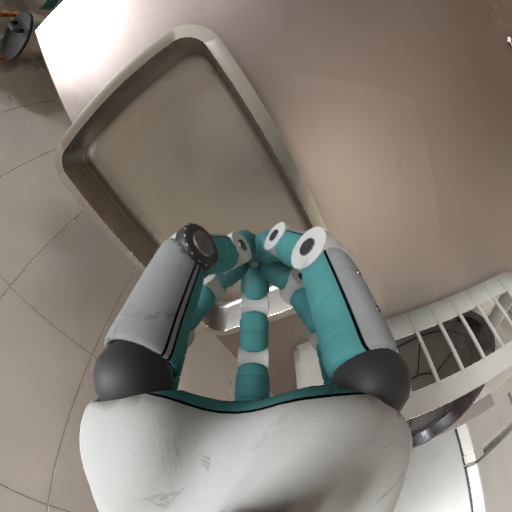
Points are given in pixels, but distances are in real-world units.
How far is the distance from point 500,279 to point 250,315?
1.590 feet

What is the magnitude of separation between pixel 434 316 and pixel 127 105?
479 millimetres

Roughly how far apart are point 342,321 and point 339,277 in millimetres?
15

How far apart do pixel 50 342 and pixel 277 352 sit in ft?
1.30

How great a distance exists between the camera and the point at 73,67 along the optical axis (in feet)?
0.39

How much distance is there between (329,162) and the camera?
18.9cm

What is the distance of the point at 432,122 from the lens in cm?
15.3

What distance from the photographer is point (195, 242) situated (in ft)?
0.25

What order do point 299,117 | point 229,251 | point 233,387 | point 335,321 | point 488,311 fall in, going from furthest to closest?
point 233,387
point 488,311
point 299,117
point 229,251
point 335,321

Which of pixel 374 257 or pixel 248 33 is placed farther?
pixel 374 257

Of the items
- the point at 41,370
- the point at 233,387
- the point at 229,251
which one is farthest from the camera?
the point at 233,387

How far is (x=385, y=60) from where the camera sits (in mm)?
126

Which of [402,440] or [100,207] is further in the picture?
[100,207]

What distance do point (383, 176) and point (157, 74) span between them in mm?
219

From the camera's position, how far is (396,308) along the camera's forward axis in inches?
12.22

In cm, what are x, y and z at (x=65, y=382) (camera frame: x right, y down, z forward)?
(-31.3, 20.8, 25.1)

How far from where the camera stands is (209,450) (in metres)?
0.03

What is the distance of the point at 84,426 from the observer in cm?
2.7

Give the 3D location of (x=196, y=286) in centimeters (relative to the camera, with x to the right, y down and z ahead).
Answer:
(-1.7, 0.9, 6.6)

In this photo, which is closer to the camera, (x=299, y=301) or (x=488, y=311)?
(x=299, y=301)

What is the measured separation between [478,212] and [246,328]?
0.33 m

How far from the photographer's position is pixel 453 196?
19.7 cm

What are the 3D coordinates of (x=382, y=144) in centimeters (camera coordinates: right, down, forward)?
(11.6, -10.2, 17.4)
